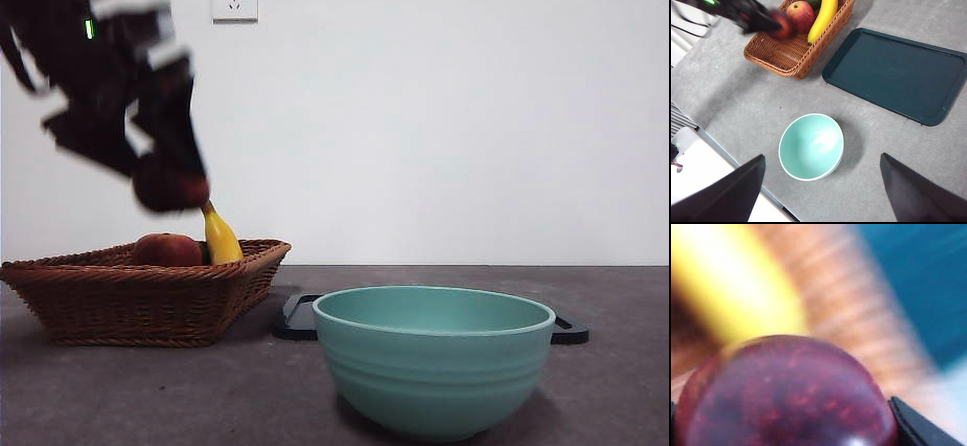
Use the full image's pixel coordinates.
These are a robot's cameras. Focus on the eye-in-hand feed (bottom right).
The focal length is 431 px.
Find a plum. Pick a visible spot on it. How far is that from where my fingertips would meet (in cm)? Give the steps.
Where the fingertips would meet: pixel (788, 412), depth ≈ 12.3 cm
Plum: pixel (784, 436), depth ≈ 9.9 cm
Forward = object depth - fingertip depth = 9.9 - 12.3 = -2.4 cm
Right of the fingertips ≈ -0.1 cm
Down from the fingertips ≈ 0.0 cm
Total distance = √(forward² + right² + down²) = √((-2.4)² + (-0.1)² + 0.0²) = 2.4 cm
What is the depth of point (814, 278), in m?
0.220
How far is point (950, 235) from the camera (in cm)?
28.9
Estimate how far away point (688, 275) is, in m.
0.207
